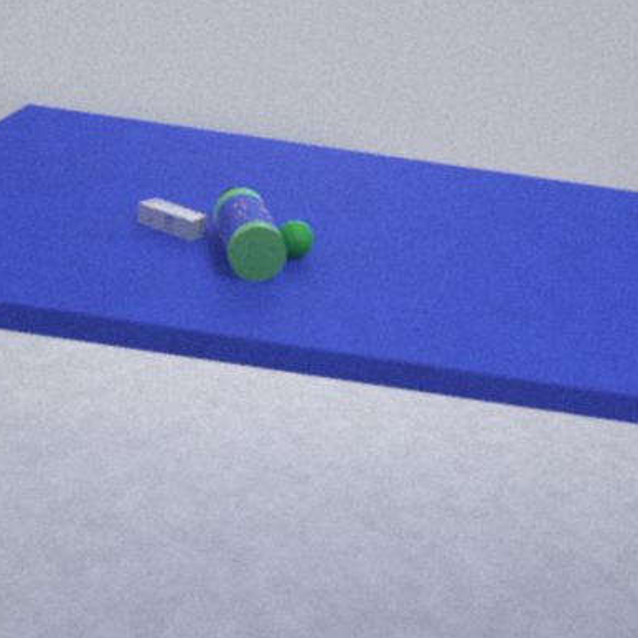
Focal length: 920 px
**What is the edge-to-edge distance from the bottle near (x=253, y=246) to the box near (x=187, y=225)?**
7 millimetres

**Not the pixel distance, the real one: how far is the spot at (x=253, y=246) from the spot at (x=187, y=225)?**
131 millimetres

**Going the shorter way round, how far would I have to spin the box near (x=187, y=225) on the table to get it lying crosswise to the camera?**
32°

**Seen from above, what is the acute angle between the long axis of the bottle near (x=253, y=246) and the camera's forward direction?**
16°

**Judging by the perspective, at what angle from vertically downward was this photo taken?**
67°

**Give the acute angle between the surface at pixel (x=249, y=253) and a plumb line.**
0°

